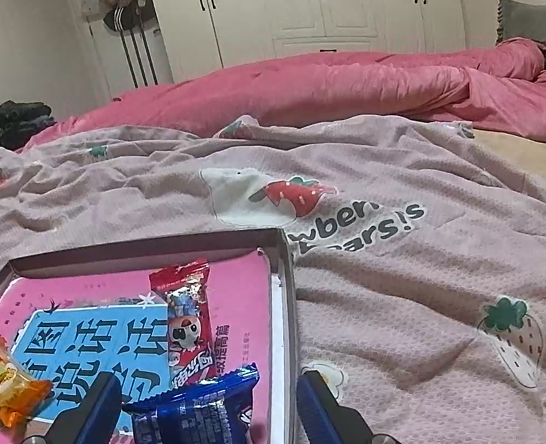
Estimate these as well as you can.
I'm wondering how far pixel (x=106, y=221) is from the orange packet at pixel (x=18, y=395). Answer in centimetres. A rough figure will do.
25 cm
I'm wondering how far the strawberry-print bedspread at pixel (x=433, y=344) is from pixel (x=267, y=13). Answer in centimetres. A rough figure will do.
257 cm
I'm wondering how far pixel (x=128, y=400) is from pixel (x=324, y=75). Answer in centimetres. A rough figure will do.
71 cm
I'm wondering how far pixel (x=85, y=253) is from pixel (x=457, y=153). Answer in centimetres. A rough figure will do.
47 cm
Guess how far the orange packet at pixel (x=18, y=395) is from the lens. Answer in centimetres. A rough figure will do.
15 cm
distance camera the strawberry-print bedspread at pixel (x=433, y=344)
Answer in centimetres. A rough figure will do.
19 cm
